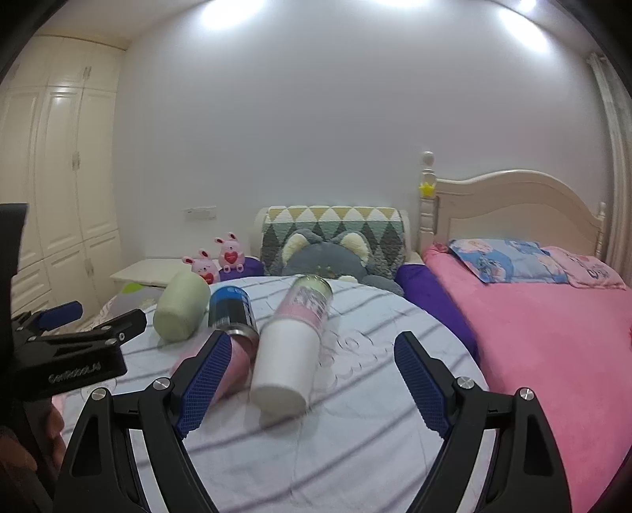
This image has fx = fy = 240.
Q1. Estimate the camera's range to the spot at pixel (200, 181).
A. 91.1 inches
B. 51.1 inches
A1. B. 51.1 inches

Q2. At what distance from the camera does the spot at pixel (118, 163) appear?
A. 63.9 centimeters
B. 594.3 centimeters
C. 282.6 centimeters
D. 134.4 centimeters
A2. D. 134.4 centimeters

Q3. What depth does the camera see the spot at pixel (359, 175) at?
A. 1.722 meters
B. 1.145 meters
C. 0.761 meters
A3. B. 1.145 meters

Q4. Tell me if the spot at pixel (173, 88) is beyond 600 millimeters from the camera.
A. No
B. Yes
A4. B. Yes

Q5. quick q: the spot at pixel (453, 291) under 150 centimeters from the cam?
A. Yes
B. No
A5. A. Yes

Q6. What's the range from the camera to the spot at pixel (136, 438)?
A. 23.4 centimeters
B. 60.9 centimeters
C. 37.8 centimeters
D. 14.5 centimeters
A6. D. 14.5 centimeters

